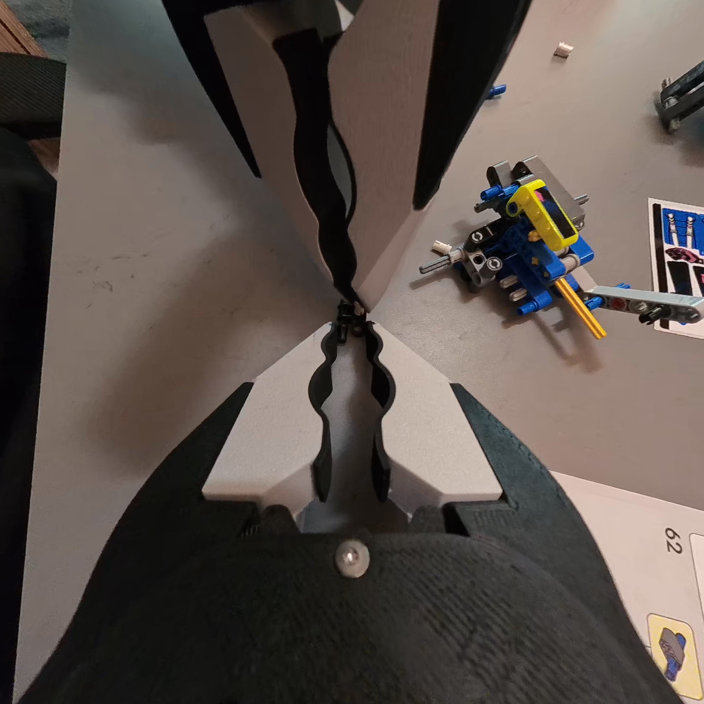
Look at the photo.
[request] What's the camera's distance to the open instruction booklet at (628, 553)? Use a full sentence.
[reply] Seen from the camera, the open instruction booklet at (628, 553) lies at a depth of 124 mm.
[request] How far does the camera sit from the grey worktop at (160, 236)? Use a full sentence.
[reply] The grey worktop at (160, 236) is at a depth of 172 mm.
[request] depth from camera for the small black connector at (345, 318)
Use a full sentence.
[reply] The depth at the small black connector at (345, 318) is 152 mm.
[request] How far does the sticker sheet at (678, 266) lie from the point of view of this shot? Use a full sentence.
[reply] Looking through the camera, the sticker sheet at (678, 266) is about 162 mm away.
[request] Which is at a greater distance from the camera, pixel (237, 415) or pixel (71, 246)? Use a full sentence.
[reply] In this photo, of pixel (237, 415) and pixel (71, 246), the more distant one is pixel (71, 246).
